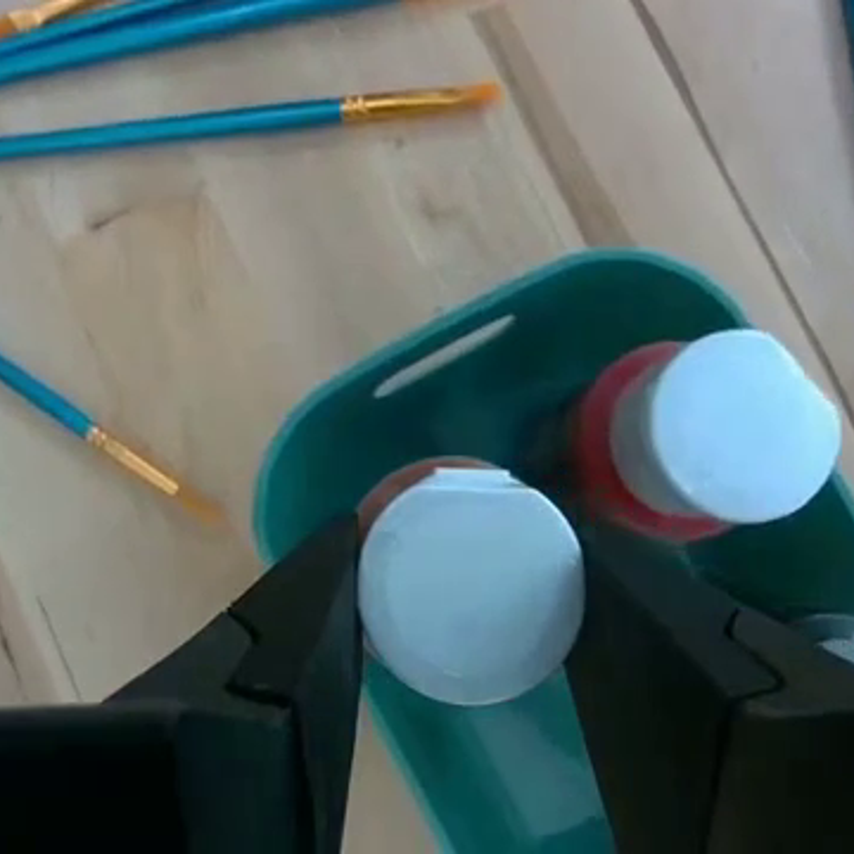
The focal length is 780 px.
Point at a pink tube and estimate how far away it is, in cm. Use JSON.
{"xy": [727, 428], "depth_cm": 10.4}
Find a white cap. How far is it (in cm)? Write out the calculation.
Pixel: (473, 589)
Edges: (472, 468), (472, 705)
Size in pixels = 705 − 468 = 237 px
True size ≈ 2.8 cm
Depth = focal length × true size / size in pixels = 780 × 2.8 / 237 = 9.2 cm
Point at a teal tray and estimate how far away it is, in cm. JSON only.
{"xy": [357, 406], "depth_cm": 16.0}
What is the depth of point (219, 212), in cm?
21.0
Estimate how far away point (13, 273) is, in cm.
20.8
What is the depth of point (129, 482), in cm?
20.3
